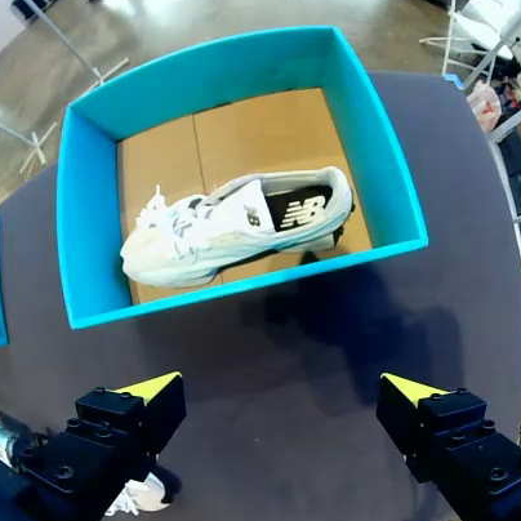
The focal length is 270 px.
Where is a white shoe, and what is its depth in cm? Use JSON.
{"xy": [239, 227], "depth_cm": 25.2}
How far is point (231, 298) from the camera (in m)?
0.363
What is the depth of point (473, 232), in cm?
36.4
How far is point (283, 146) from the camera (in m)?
0.359
